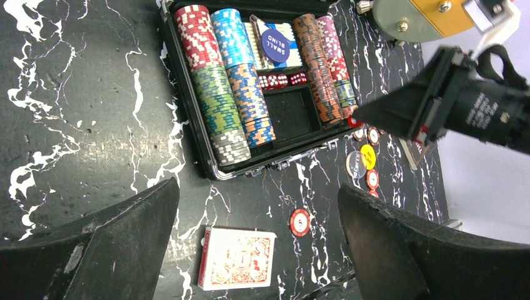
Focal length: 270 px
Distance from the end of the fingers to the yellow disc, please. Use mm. 430 mm
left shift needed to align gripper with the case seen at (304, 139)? no
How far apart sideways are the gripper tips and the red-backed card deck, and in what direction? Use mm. 23 mm left
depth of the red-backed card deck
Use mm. 317 mm
